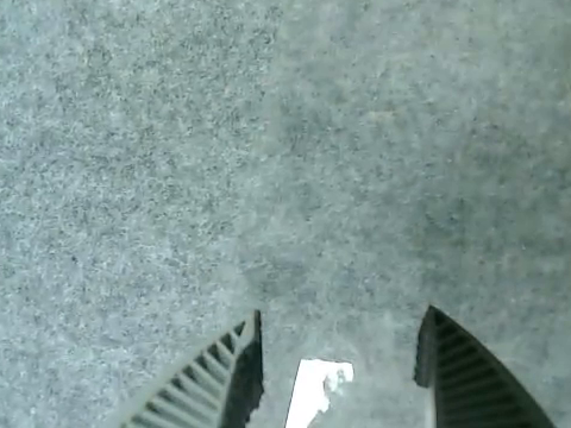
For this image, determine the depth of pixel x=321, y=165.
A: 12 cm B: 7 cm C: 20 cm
C
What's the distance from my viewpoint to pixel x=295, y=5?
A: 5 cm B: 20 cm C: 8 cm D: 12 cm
B
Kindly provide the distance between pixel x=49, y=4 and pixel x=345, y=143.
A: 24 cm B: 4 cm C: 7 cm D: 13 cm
D
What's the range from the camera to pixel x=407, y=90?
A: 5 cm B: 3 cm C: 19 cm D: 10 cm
C
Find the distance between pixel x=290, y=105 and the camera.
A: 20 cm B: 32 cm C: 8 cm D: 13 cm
A
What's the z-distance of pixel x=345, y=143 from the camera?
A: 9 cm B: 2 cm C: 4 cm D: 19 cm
D
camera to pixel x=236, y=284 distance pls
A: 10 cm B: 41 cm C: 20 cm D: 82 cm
C
